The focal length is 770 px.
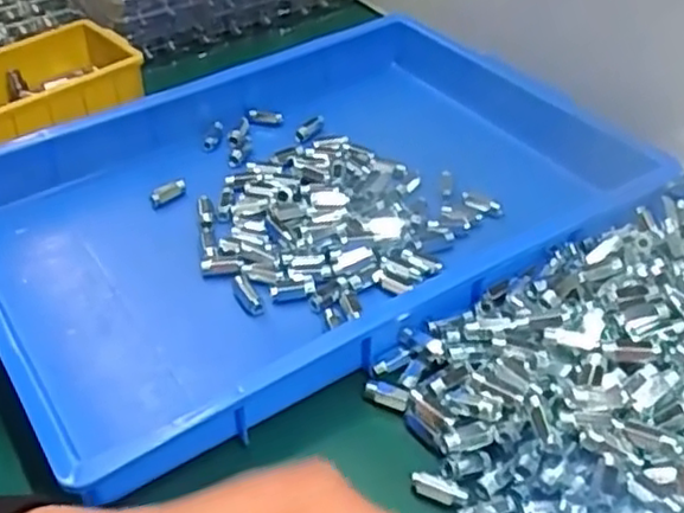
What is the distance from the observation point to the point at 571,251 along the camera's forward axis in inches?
19.06

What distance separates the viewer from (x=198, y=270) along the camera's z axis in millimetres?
483

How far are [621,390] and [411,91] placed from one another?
37.5 cm

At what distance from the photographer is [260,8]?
741 millimetres

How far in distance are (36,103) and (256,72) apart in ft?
0.57

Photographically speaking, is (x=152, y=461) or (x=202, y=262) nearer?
(x=152, y=461)

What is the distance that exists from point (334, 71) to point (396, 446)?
367mm

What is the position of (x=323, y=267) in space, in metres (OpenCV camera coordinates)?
(-0.013, 0.007, 0.486)

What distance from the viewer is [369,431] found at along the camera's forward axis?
406 mm

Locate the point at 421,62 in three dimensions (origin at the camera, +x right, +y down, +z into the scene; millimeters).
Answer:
(70, -173, 689)

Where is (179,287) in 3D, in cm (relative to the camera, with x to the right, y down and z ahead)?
(-10.3, 1.9, 47.6)

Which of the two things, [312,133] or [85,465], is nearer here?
[85,465]

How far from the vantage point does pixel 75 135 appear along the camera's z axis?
0.54 m

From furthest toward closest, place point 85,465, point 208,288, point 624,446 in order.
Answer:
1. point 208,288
2. point 624,446
3. point 85,465

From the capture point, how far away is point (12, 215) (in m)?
0.54

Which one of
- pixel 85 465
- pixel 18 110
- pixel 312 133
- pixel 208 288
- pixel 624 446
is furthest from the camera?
pixel 312 133

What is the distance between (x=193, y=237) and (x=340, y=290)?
0.365 ft

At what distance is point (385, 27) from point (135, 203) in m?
0.28

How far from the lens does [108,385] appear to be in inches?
16.63

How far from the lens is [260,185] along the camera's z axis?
0.55 meters

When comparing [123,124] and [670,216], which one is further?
[123,124]

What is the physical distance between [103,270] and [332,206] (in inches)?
6.34

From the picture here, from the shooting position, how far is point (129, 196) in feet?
1.80
